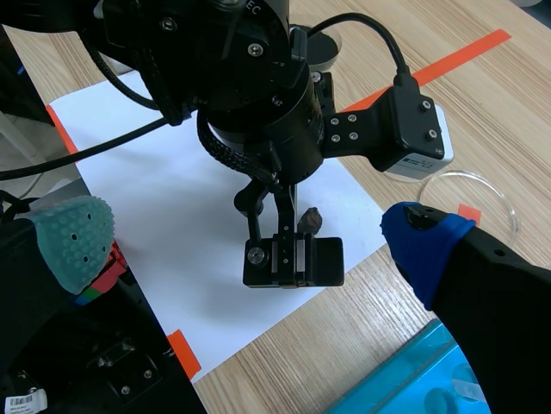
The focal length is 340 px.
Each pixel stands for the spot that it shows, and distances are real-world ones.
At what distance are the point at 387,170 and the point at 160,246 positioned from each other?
19.3 cm

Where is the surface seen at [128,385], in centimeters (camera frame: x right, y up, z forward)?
(-10.9, -12.9, 23.8)

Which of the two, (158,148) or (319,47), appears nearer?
(158,148)

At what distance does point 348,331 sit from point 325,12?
1.255 feet

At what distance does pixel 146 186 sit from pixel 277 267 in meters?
0.17

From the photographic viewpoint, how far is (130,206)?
29.4 cm

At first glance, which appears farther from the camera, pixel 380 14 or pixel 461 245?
pixel 380 14

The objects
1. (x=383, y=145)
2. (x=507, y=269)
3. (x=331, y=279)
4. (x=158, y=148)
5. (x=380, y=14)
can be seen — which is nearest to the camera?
(x=507, y=269)

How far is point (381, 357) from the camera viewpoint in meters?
0.26

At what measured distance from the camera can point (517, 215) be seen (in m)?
0.32

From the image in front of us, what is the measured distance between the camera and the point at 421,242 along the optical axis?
0.322 ft

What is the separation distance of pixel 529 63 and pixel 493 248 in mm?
469

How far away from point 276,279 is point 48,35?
38.6 centimetres

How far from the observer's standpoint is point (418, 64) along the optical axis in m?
0.40

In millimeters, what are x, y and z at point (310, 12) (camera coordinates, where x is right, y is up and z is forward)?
(37, 245, 425)

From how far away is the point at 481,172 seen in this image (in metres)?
0.34

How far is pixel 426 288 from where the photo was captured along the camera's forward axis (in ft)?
0.32

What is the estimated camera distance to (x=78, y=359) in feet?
0.79

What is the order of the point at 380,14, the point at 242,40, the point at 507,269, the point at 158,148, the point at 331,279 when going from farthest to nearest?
the point at 380,14 → the point at 158,148 → the point at 331,279 → the point at 242,40 → the point at 507,269

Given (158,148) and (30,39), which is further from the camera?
(30,39)

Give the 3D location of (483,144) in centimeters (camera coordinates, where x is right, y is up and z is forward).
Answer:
(21.6, 6.5, 35.6)

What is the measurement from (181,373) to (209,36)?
0.23m

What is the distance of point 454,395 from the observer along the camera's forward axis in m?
0.23
